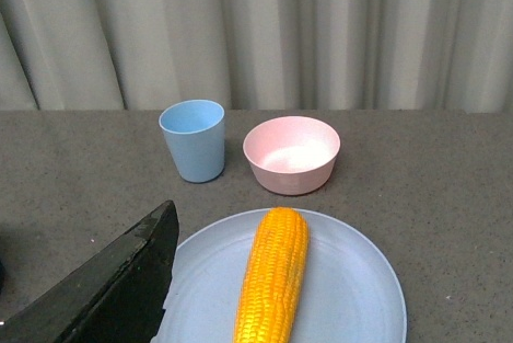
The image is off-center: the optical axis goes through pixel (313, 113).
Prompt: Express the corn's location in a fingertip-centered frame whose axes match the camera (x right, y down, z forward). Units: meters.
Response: -0.042, 0.123, 0.251

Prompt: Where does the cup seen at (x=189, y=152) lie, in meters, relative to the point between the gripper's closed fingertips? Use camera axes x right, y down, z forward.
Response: -0.154, 0.023, 0.413

